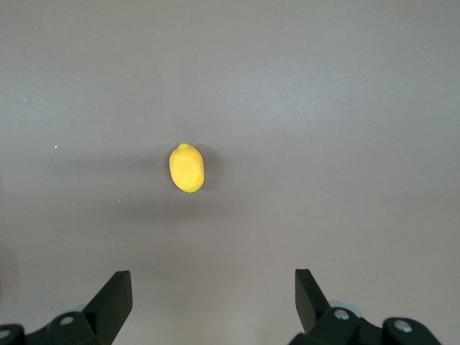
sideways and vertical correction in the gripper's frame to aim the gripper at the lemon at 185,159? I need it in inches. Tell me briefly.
Go 3 inches to the left and 2 inches up.

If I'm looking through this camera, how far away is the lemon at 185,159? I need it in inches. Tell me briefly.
The lemon at 185,159 is at a depth of 19 inches.

